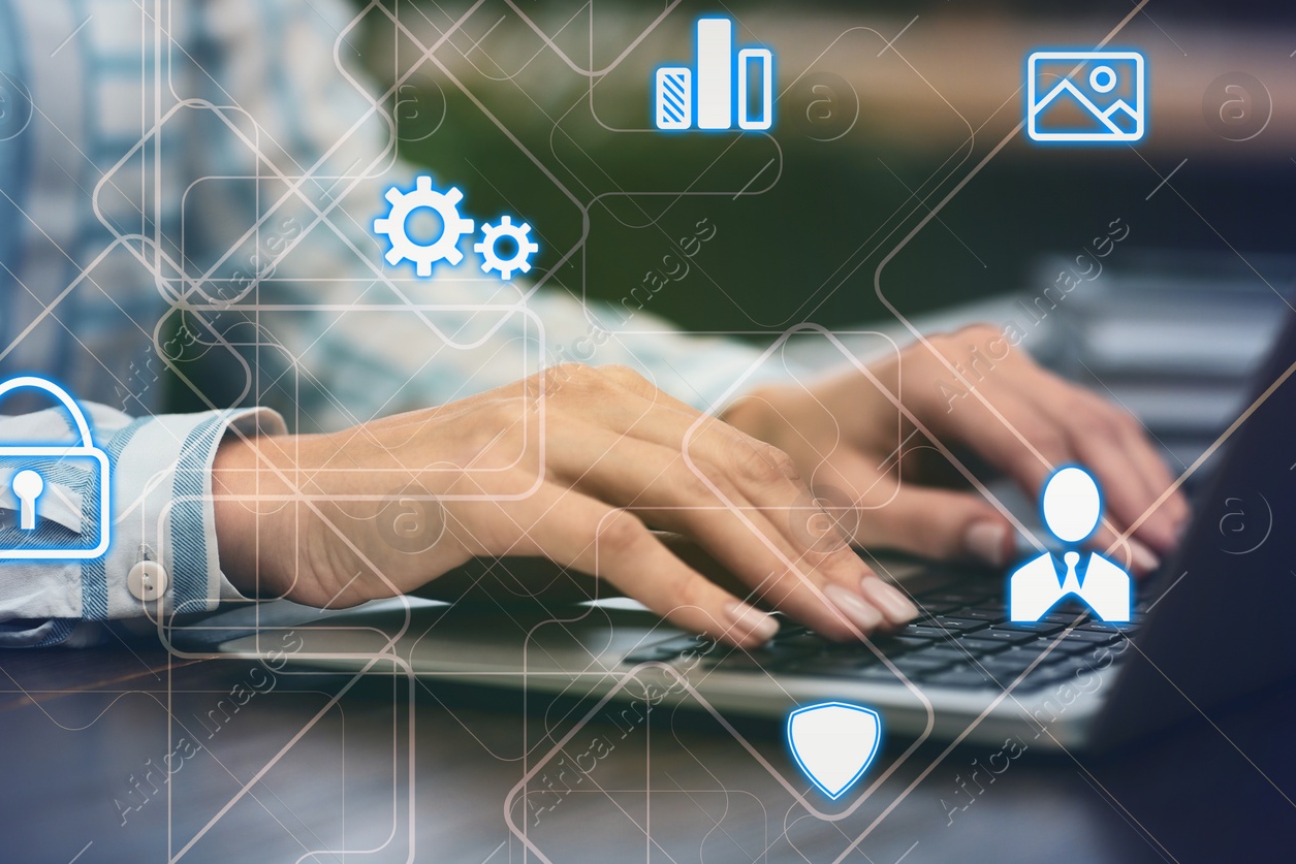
the laptop keyboard at (931,645) to the shirt cuff at (168,517) straight line ... 20 cm
the shirt cuff at (168,517) depth (from camera) ... 38 cm
